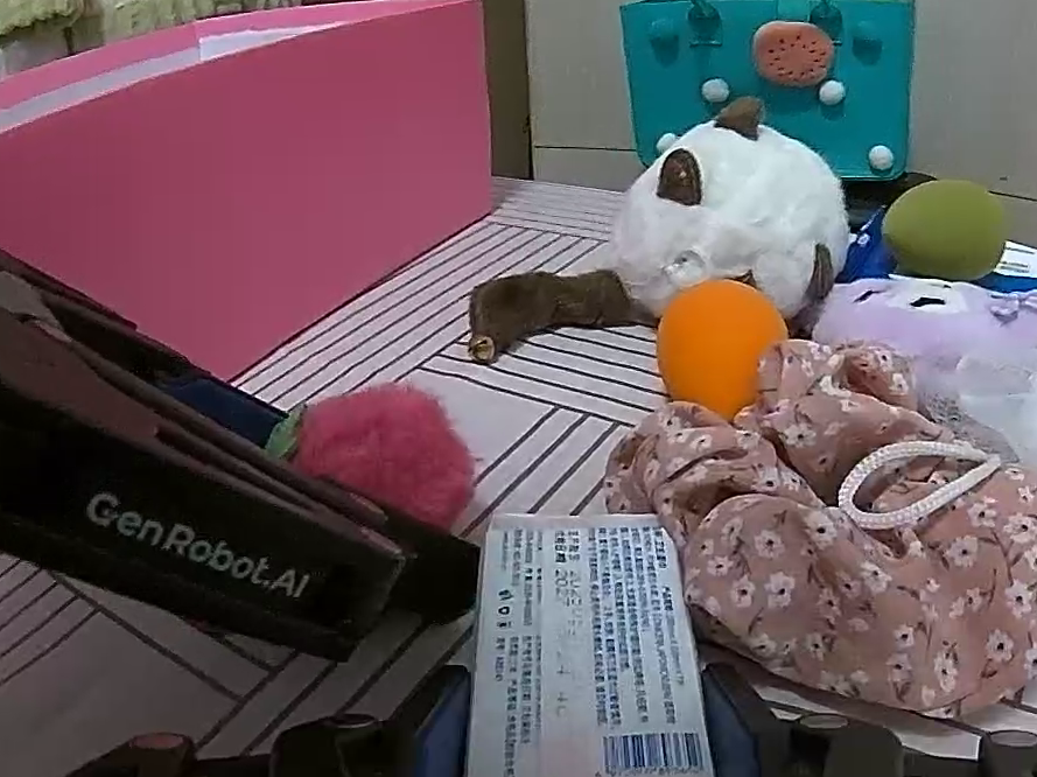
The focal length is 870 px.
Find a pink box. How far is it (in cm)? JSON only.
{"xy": [219, 180], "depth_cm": 26.0}
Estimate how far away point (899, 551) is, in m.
0.16
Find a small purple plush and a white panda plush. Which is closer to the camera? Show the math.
Small purple plush: pixel (938, 322), depth ≈ 22.8 cm
White panda plush: pixel (737, 201), depth ≈ 26.3 cm
Comparison: 22.8 < 26.3
Closer to the camera: small purple plush
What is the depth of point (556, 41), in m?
0.99
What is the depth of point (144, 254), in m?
0.24
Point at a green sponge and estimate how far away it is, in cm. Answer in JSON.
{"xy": [945, 228], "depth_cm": 27.9}
